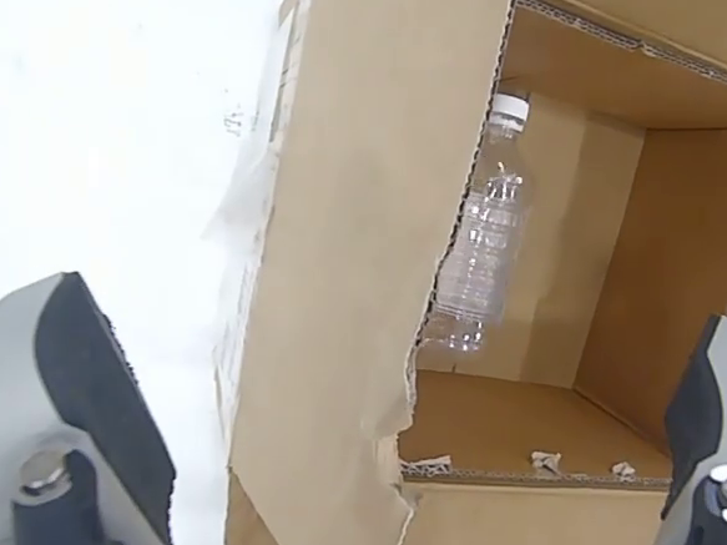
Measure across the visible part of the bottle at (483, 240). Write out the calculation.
Actual size ≈ 18.8 cm
Opposite edges: (455, 352), (520, 98)
Size in the image = √((520 - 455)² + (352 - 98)²) = 262 px
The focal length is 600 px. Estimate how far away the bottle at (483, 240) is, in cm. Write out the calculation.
Depth = focal length × actual size / size in the image = 600 × 18.8 / 262 = 43.1 cm
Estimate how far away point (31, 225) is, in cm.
35.4
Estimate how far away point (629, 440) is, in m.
0.413
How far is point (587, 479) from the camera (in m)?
0.324
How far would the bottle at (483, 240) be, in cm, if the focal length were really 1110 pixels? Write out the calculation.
Depth = focal length × actual size / size in the image = 1110 × 18.8 / 262 = 79.6 cm
